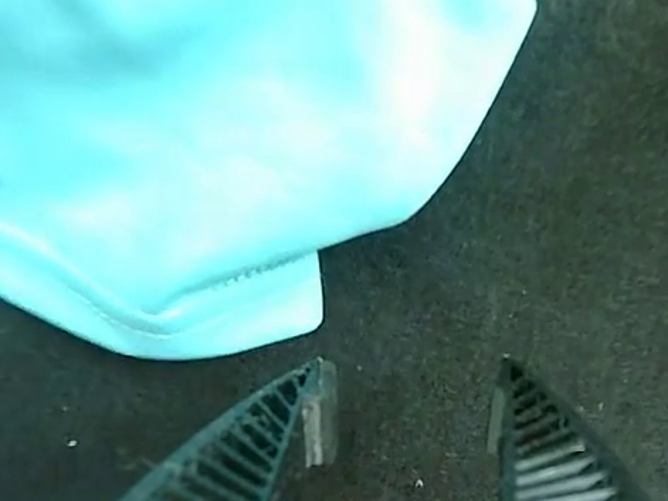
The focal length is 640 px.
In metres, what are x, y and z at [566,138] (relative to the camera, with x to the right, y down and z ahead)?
(0.053, -0.026, 0.148)

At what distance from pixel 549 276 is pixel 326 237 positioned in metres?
0.055

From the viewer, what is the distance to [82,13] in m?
0.133

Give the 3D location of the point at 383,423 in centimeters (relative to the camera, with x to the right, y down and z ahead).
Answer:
(1.2, 4.3, 15.8)

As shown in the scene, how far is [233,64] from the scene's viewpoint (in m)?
0.138

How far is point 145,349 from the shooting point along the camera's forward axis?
150mm

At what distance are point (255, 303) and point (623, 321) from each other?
8.9cm

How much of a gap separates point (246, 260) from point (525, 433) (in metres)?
0.070

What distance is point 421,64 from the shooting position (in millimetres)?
134

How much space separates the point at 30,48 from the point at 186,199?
43 millimetres

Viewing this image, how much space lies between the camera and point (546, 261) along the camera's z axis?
152 mm

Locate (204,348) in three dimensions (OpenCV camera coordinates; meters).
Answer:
(-0.030, 0.023, 0.151)

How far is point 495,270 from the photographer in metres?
0.152

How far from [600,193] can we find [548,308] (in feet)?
0.097

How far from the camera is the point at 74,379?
0.509 feet

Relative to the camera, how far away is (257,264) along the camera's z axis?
144 millimetres

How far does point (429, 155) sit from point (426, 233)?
0.021 meters

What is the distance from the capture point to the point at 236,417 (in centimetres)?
10.9
